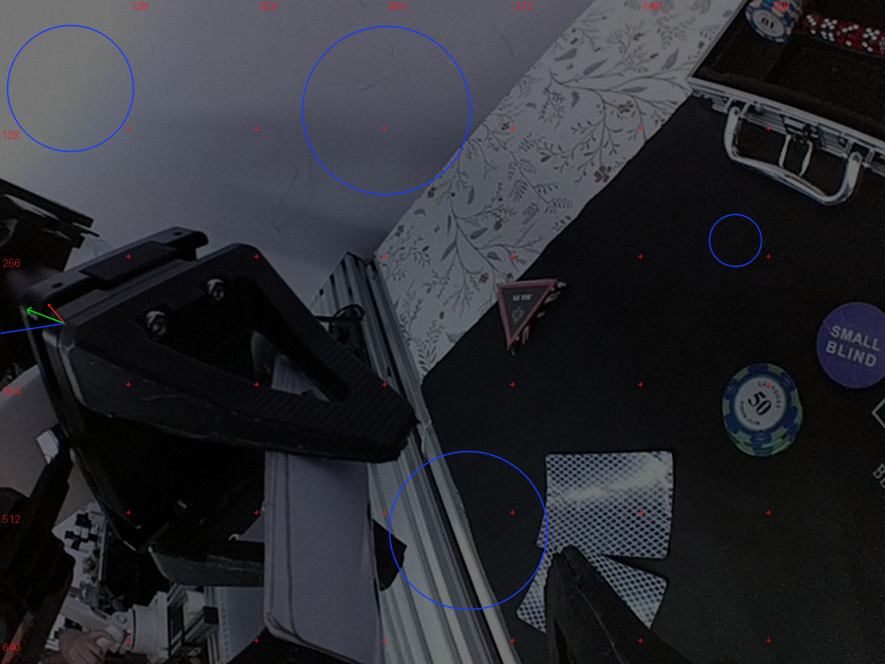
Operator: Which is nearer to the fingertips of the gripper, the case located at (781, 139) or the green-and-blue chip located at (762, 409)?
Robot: The jaws are nearer to one of the case located at (781, 139) and the green-and-blue chip located at (762, 409), namely the green-and-blue chip.
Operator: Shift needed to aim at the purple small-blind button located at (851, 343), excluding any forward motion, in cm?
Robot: For a straight-on approach to the purple small-blind button located at (851, 343), shift the end effector 20.9 cm right and 0.4 cm up.
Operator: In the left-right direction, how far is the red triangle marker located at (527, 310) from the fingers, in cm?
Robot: Lining my fingers up with the red triangle marker located at (527, 310) takes a sideways move of 6.3 cm right.
